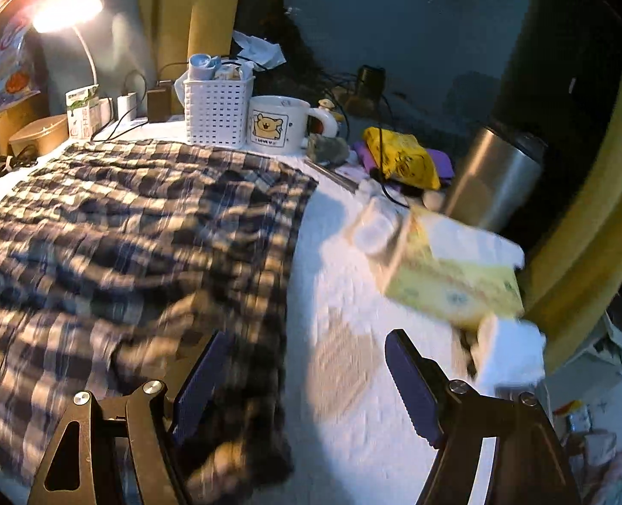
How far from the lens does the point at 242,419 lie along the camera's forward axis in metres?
0.106

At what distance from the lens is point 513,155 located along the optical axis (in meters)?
0.177

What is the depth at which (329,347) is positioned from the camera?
0.566 ft

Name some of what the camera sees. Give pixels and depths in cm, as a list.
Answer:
- mug (278, 124): 35.4 cm
- flask (493, 173): 20.1 cm
- basket (218, 109): 32.8 cm
- table (342, 314): 19.4 cm
- tissue box (454, 272): 17.4 cm

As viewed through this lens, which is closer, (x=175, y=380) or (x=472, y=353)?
(x=175, y=380)

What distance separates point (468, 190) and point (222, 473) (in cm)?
29.4

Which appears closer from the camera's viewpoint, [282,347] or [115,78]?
[282,347]

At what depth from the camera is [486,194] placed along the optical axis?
21.5cm

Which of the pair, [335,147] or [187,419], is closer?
[187,419]

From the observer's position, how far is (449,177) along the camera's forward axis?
0.403 m

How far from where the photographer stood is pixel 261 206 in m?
0.238

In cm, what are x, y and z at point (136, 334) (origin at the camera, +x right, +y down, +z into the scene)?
(-10.0, 4.6, 12.1)

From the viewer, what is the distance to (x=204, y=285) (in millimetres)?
152

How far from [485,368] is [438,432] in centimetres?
13.0

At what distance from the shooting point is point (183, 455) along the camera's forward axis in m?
0.085

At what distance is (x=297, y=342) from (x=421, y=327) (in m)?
0.102

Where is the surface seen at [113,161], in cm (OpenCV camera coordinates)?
(-27.7, -13.2, 27.8)

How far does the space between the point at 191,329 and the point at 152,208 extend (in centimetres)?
14.2
